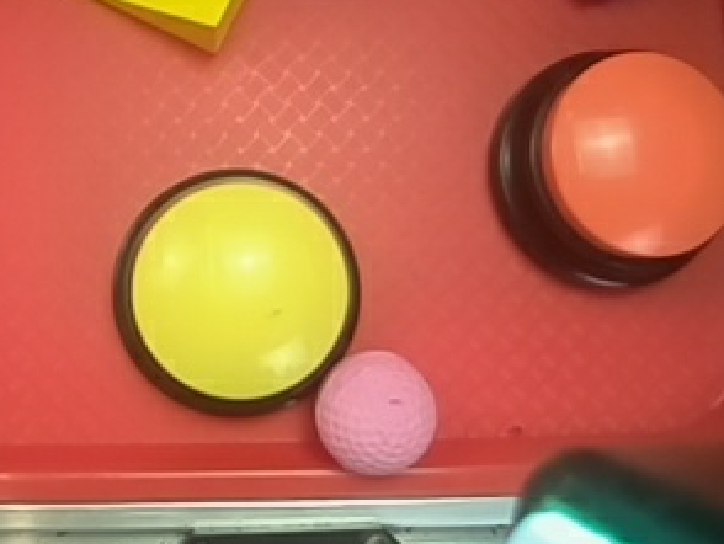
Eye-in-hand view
Operator: Depth to the pink ball @ (375, 414), please.
A) 822 mm
B) 272 mm
C) 473 mm
Robot: B) 272 mm
Operator: Tell me the distance from the viewpoint to the yellow button @ (237, 289).
A) 499 mm
B) 261 mm
Robot: B) 261 mm
Operator: How far off is the orange button @ (641, 156) from whoever took this picture?
A) 197 mm
B) 290 mm
C) 428 mm
Robot: B) 290 mm
Operator: I'd like the distance from the camera to the spot at pixel (262, 102).
A) 486 mm
B) 788 mm
C) 300 mm
Robot: C) 300 mm
Operator: depth from camera for the spot at pixel (397, 496)
A) 581 mm
B) 143 mm
C) 1169 mm
D) 289 mm
Robot: D) 289 mm
Operator: The spot at pixel (648, 18) nearer to the lens than the spot at pixel (230, 180)?
A) Yes
B) No
Robot: B) No
